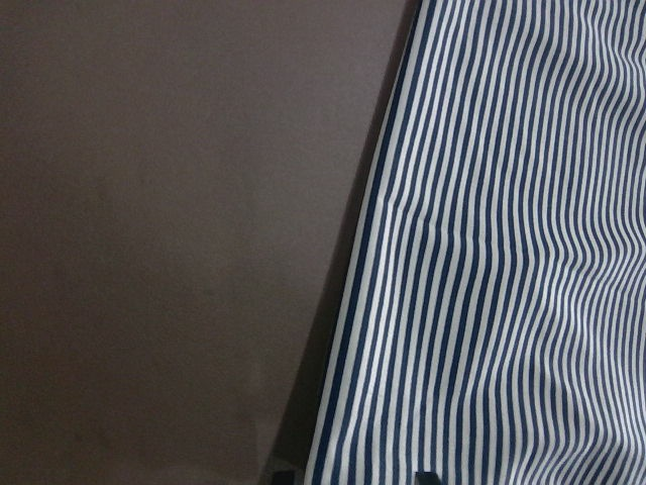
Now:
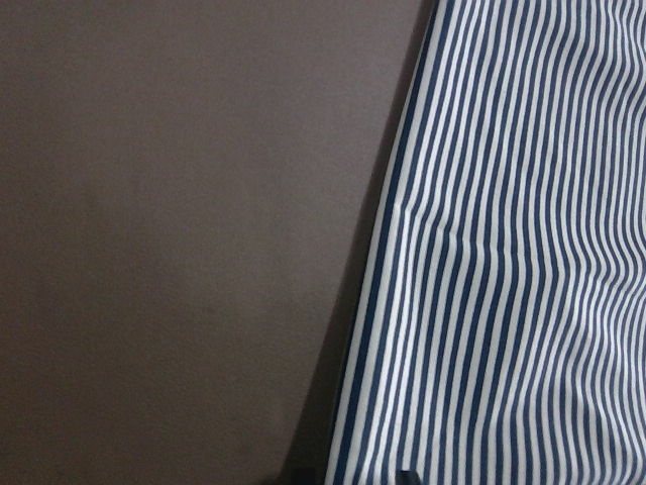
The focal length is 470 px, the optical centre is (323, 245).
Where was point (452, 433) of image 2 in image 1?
[431, 405]
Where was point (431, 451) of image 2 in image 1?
[412, 420]
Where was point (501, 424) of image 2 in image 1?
[474, 397]
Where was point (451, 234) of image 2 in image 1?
[431, 224]
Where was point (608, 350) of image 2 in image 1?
[574, 330]
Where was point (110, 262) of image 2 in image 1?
[120, 249]
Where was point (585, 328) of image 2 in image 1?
[553, 311]
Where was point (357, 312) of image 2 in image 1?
[344, 295]
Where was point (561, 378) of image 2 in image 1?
[531, 356]
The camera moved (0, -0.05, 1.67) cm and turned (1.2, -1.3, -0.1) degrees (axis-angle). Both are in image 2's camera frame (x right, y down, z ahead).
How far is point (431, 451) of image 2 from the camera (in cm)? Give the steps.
In image 1: (412, 420)
Lens distortion: small
Without the rotation = (412, 420) rotated by (-1.2, 1.3, 0.1) degrees = (424, 432)
Parallax in y = 432 - 451 = -19 px
Pixels from centre = 432 - 245 = 187 px
Depth = (focal length · move down - pixels from centre · move ahead) / parallax = (470 · (-0.05) - 187 · 1.67) / (-19) = (-23.5 - 312.29) / (-19) = -335.79 / (-19) = 17.7 cm
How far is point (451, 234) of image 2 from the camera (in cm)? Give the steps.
In image 1: (431, 224)
Lens distortion: small
Without the rotation = (431, 224) rotated by (-1.2, 1.3, 0.1) degrees = (442, 234)
Parallax in x = 442 - 451 = -9 px, too small to triangulate
Depth ≈ 18.6 cm
